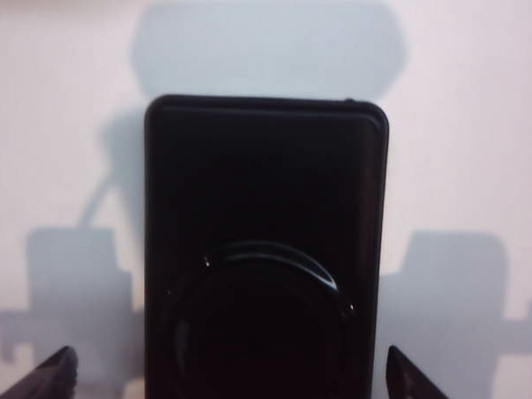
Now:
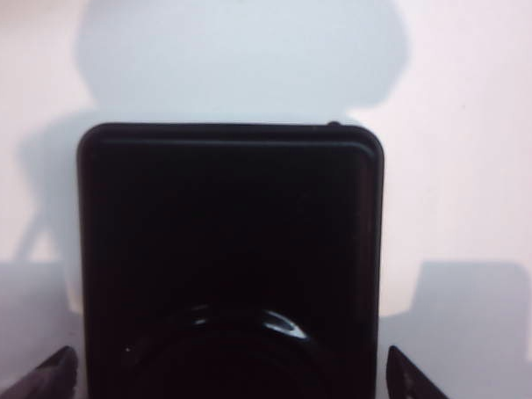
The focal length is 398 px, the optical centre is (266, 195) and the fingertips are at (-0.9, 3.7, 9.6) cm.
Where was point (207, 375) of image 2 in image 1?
[239, 301]
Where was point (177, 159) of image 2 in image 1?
[224, 124]
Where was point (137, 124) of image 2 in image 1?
[192, 96]
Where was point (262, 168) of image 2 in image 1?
[290, 133]
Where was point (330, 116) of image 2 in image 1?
[346, 95]
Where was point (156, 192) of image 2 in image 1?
[206, 150]
